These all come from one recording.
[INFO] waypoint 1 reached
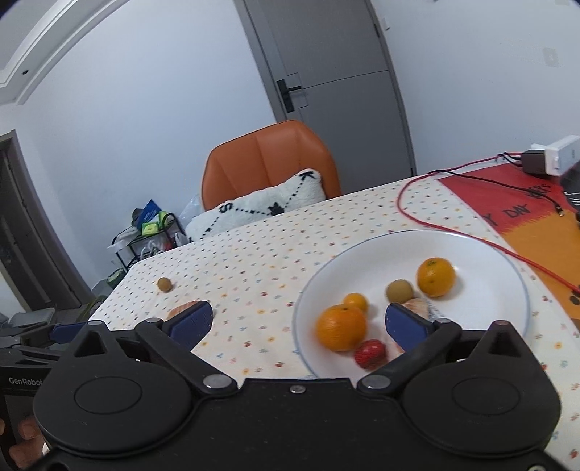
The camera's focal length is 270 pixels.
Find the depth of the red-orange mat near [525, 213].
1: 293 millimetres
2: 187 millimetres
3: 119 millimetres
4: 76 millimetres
1: 293 millimetres

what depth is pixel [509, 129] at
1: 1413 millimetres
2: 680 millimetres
2: 680 millimetres

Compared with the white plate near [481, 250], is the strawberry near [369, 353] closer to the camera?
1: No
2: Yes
2: Yes

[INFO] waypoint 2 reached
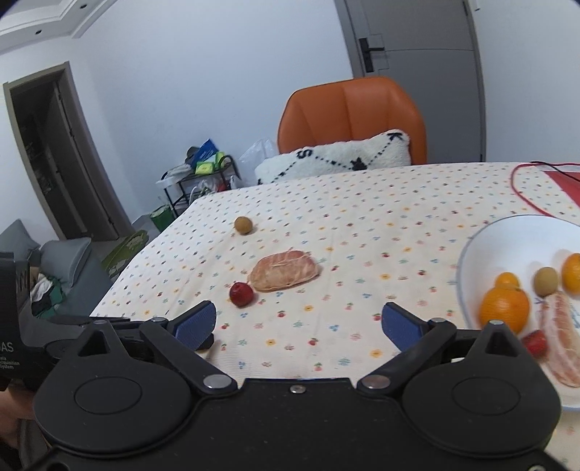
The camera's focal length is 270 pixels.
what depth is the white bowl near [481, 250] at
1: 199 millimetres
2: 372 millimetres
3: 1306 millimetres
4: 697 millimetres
1: 199 millimetres

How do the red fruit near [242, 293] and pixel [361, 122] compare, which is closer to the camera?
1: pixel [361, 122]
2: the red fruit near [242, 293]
2: the red fruit near [242, 293]

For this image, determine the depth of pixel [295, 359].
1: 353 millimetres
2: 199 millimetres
2: 199 millimetres

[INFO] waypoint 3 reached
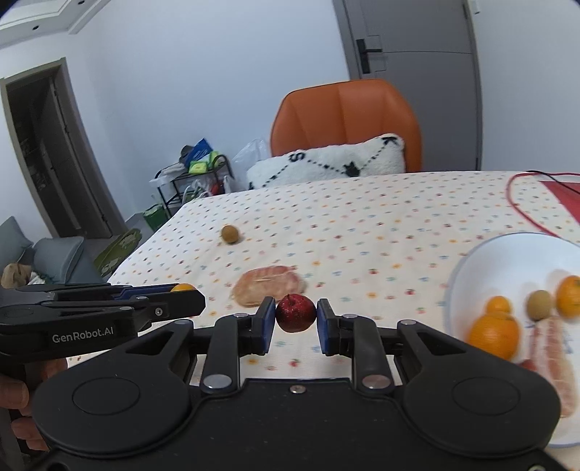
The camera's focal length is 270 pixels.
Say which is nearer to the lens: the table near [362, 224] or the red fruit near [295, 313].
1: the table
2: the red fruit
2: the red fruit

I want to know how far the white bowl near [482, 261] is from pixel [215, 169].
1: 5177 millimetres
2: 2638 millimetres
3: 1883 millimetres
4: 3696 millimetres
3: 1883 millimetres

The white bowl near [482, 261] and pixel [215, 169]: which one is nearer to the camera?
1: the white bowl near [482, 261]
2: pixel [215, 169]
1: the white bowl near [482, 261]

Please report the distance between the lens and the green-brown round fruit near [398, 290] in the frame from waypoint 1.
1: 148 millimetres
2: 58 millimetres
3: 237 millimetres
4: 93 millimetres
3: 237 millimetres

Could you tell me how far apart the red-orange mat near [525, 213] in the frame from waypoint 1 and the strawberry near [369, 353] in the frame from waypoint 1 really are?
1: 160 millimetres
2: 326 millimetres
2: 326 millimetres

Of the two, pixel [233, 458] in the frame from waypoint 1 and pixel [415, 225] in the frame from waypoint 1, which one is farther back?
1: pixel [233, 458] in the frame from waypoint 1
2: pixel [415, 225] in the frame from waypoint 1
2: pixel [415, 225] in the frame from waypoint 1

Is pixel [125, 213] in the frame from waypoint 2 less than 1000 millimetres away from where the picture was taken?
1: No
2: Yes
1: No

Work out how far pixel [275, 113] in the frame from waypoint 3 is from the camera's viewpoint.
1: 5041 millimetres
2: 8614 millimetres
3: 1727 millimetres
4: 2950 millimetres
3: 1727 millimetres

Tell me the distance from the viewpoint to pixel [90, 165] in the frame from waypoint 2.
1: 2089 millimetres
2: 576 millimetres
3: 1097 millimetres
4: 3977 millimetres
1: 2089 millimetres

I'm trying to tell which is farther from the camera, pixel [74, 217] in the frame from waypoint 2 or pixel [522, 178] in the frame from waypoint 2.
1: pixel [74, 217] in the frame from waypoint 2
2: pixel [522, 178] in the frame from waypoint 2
1: pixel [74, 217] in the frame from waypoint 2

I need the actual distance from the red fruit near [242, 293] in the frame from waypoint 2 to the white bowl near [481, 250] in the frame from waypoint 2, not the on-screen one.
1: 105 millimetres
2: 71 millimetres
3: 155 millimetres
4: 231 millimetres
4: 231 millimetres

